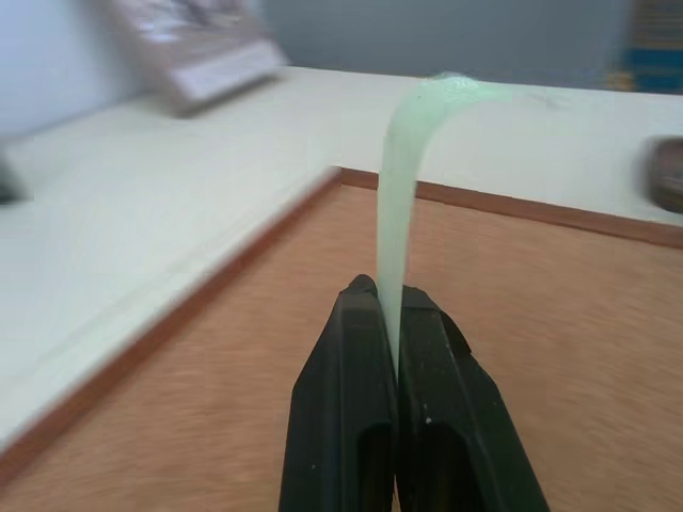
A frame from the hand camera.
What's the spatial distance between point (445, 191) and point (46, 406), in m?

0.255 meters

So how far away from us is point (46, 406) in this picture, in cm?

18.8 centimeters

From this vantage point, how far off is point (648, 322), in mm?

184 millimeters

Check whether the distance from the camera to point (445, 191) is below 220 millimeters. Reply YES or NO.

NO

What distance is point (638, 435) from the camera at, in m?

0.144 meters

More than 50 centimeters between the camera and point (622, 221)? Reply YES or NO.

NO

